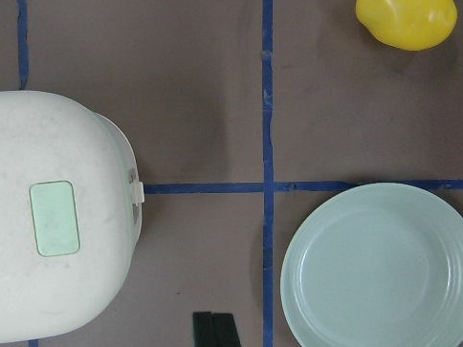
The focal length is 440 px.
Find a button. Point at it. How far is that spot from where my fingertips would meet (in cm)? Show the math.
Where the fingertips would meet: at (212, 342), depth ≈ 16.0 cm
Button: at (53, 199), depth ≈ 26.7 cm
Forward = object depth − fingertip depth = 26.7 − 16.0 = 10.7 cm
Right of the fingertips ≈ -8.9 cm
Down from the fingertips ≈ -4.6 cm
Straight-line distance = √(forward² + right² + down²) = √(10.7² + (-8.9)² + (-4.6)²) = 14.7 cm
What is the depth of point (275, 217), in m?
0.457
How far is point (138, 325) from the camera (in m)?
0.467
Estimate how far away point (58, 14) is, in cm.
44.2
